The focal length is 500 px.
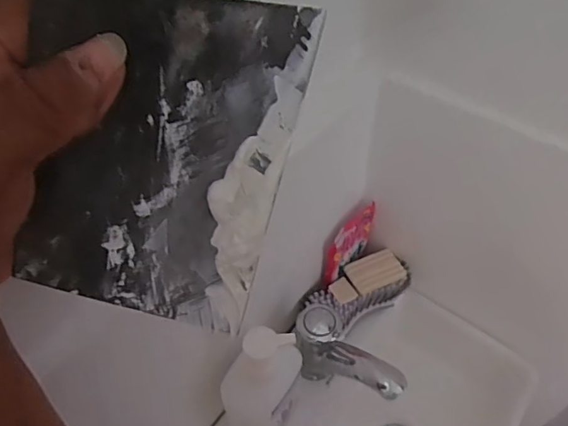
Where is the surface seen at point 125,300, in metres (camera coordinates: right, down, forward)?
(-0.071, 0.040, 0.232)

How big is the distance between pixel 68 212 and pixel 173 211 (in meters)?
0.040

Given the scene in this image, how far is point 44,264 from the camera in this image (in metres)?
0.220

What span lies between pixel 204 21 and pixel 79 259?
0.110m

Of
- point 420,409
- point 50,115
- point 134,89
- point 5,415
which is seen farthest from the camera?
point 420,409

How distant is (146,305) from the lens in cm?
23.5

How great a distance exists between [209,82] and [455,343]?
0.583 m

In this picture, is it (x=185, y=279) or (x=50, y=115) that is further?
(x=185, y=279)

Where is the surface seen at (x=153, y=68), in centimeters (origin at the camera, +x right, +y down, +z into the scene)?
(-4.8, -5.3, 19.7)

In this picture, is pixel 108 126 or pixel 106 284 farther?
pixel 106 284

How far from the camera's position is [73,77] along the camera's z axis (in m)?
0.181

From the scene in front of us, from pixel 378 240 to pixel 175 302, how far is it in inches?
19.15

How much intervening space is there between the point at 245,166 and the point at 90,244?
0.238 ft

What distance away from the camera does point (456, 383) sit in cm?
65.8

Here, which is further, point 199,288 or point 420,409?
point 420,409

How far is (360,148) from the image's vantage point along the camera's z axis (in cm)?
59.2

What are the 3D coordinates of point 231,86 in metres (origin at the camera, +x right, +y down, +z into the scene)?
(-0.020, -0.049, 0.205)

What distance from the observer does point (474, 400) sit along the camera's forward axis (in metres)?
0.643

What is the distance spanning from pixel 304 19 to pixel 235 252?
101 mm

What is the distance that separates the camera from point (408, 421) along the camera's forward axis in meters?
0.669

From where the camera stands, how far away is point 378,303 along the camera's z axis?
66.0 cm

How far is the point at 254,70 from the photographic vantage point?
20.4cm

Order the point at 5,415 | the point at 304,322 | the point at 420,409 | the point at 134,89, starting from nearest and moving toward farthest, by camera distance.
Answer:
the point at 134,89
the point at 5,415
the point at 304,322
the point at 420,409
